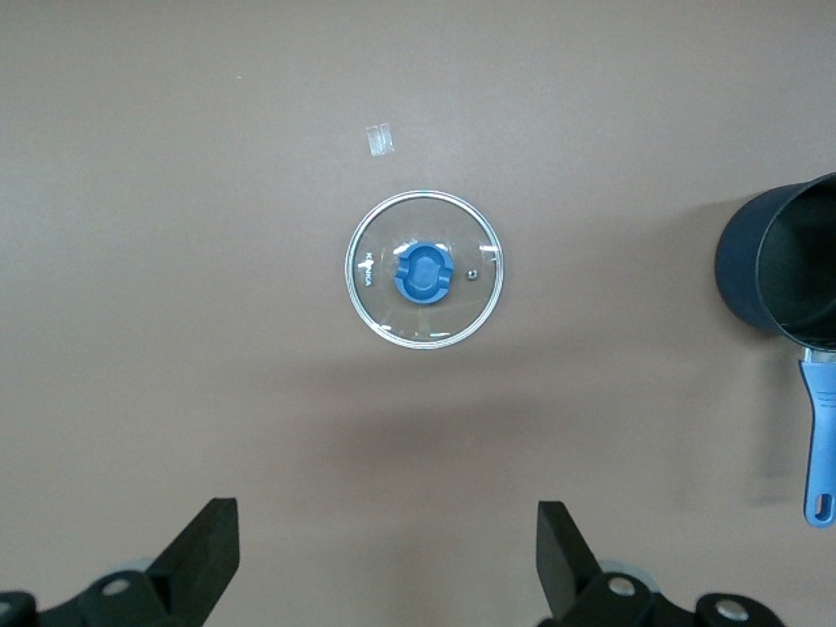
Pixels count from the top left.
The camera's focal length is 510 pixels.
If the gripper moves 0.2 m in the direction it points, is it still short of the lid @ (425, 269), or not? Yep
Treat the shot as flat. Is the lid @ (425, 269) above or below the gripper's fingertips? Above
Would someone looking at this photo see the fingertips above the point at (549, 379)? Nope
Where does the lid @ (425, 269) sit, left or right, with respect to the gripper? Right
